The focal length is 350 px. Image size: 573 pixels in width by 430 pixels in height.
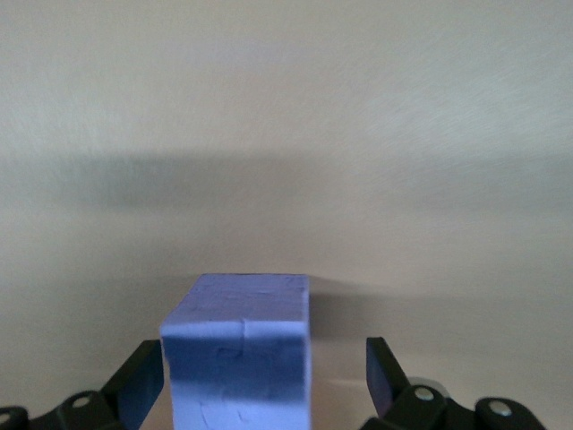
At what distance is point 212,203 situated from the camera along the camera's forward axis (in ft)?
0.628

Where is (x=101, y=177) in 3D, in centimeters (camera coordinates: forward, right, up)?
(19.3, -10.5, 2.2)

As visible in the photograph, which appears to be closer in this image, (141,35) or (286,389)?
(286,389)

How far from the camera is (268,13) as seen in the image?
171mm

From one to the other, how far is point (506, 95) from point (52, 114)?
238 millimetres

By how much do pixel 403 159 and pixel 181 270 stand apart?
13.8cm

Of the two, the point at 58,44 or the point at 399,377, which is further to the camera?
the point at 58,44

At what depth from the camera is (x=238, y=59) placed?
176 mm

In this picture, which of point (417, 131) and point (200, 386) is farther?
point (417, 131)

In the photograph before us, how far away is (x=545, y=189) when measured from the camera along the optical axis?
0.579 feet

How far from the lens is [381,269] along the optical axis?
0.191m

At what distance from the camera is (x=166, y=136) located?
0.610 feet

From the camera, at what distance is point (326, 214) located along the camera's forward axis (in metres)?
0.188

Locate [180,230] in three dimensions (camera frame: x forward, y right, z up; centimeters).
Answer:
(19.6, -6.1, -0.8)

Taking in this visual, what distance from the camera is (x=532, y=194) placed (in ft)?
0.583

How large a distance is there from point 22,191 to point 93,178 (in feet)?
0.146

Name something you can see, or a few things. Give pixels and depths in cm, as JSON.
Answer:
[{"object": "purple block", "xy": [240, 359], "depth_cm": 13.6}]

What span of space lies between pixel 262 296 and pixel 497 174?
0.134m
